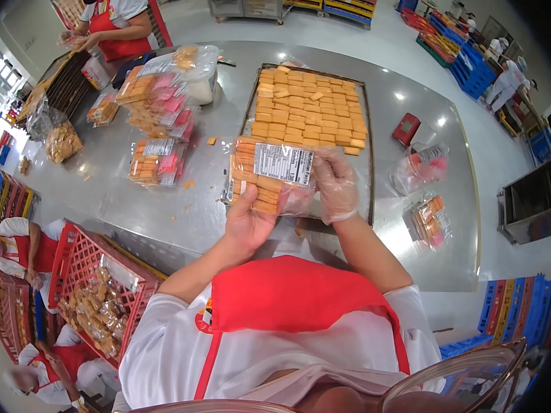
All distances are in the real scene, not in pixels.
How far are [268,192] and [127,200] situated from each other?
41.0 cm

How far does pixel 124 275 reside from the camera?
0.85 meters

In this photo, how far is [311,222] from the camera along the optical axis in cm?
46.5

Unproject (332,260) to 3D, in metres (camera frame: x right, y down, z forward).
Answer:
(0.126, 0.117, 0.443)

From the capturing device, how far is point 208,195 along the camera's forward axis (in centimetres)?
47.6

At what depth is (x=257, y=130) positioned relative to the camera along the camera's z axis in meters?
0.46

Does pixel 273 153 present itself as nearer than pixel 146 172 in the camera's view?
Yes

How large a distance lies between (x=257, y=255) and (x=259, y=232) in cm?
15.0

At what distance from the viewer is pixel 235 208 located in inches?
12.16

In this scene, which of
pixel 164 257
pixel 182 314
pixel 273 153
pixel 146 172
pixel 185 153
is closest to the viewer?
pixel 182 314

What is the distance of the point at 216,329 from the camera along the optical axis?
7.72 inches

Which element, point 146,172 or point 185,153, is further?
point 185,153

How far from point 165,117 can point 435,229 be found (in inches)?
26.79

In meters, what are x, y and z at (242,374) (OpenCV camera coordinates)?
(-0.027, 0.157, 0.149)

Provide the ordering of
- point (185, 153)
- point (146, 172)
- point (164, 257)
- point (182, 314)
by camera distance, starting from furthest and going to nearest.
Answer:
point (164, 257) → point (185, 153) → point (146, 172) → point (182, 314)

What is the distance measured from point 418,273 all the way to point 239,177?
52.0 cm

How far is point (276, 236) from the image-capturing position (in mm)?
465

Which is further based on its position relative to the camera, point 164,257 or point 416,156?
point 164,257

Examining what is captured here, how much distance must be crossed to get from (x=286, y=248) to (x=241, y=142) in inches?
10.06

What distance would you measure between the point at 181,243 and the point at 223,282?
22.7cm

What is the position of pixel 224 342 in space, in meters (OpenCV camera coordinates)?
(-0.050, 0.143, 0.183)

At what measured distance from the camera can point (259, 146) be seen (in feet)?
0.93

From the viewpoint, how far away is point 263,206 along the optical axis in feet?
1.03
